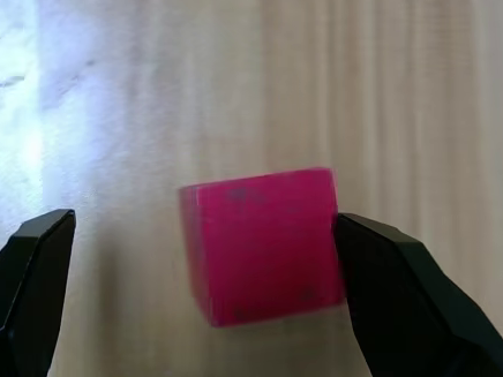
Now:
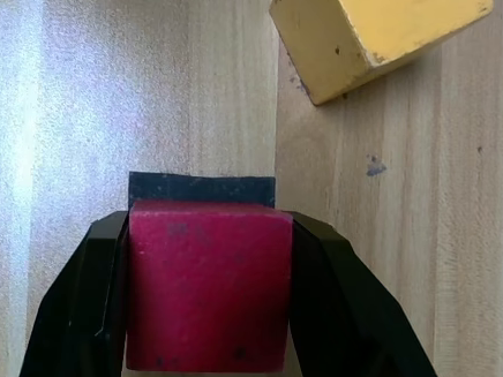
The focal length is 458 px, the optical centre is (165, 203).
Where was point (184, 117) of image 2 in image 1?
out of view
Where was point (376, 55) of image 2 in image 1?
out of view
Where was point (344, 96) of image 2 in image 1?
out of view
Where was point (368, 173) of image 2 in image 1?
out of view
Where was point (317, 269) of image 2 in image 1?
on the gripper
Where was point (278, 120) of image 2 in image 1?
out of view
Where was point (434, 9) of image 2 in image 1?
out of view
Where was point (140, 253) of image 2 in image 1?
moved
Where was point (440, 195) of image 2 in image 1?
out of view
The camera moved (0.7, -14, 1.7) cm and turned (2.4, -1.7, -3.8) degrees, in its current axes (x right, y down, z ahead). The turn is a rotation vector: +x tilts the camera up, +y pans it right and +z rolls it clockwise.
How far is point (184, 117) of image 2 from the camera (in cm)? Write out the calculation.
Same point in image 1: out of view, so can't triangulate
Depth by eye ≈ 15.7 cm
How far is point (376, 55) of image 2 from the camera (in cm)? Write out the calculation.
Same point in image 1: out of view, so can't triangulate
Depth by eye ≈ 12.1 cm
